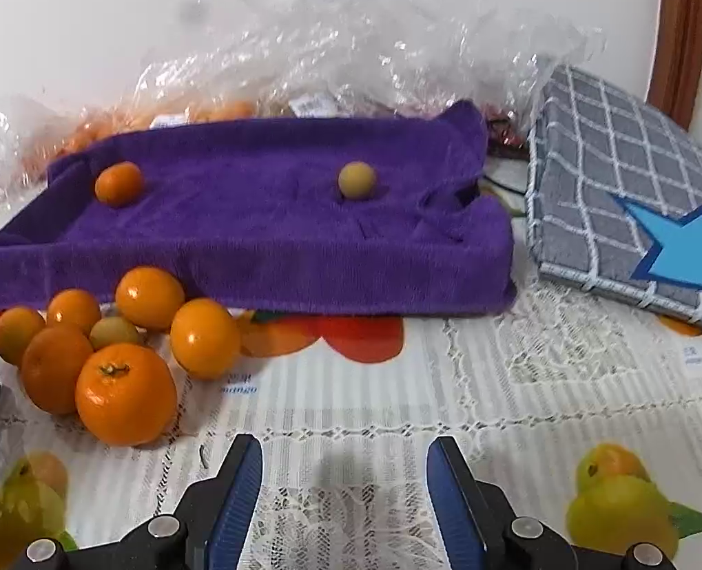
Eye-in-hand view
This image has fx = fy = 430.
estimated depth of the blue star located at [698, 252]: 23 cm
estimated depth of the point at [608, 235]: 24 cm
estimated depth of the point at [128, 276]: 19 cm
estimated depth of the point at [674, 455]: 14 cm
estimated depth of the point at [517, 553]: 6 cm
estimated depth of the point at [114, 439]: 14 cm
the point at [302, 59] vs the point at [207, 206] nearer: The point at [207, 206]
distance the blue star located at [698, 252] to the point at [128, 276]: 37 cm
